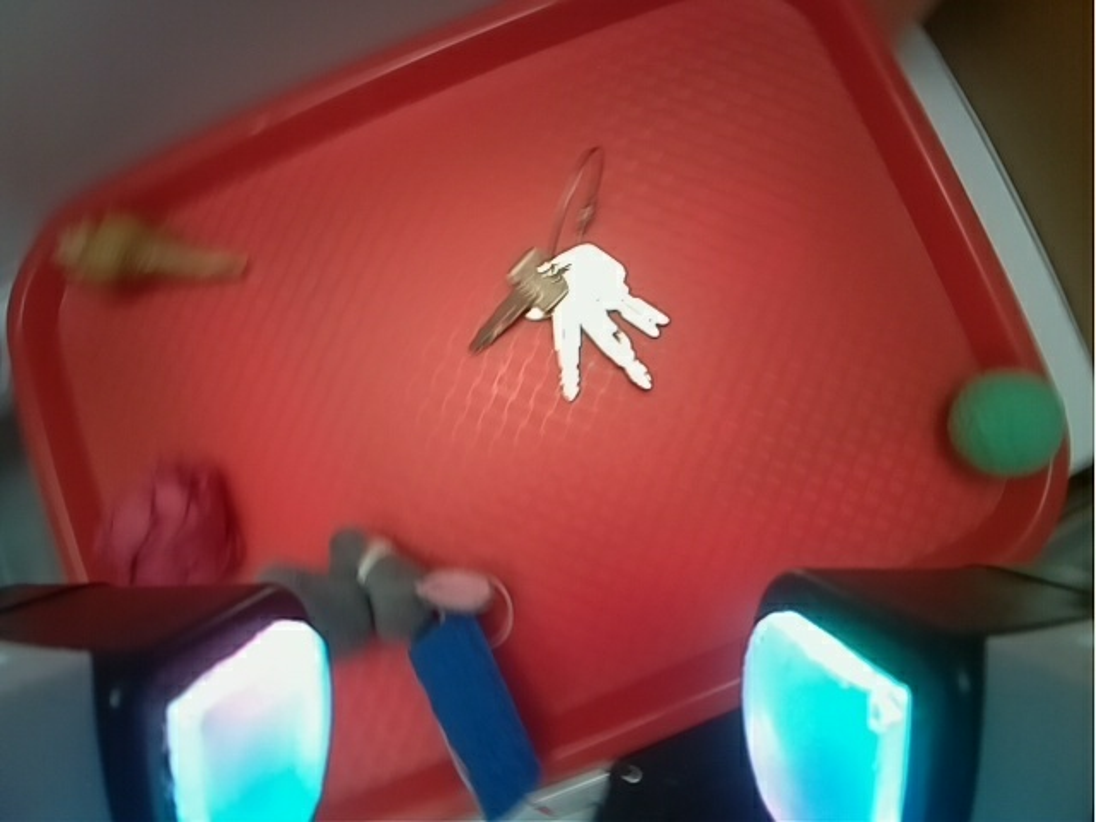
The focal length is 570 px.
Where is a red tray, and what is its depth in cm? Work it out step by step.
Position in the image: (785, 209)
Endpoints: (242, 517), (967, 200)
Apparent size = √((967 - 242)² + (517 - 200)²) = 791 px
Physical size ≈ 31.5 cm
Depth = focal length × physical size / apparent size = 570 × 31.5 / 791 = 22.7 cm
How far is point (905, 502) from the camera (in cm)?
21.1
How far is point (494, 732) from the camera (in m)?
0.19
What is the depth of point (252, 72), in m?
0.23
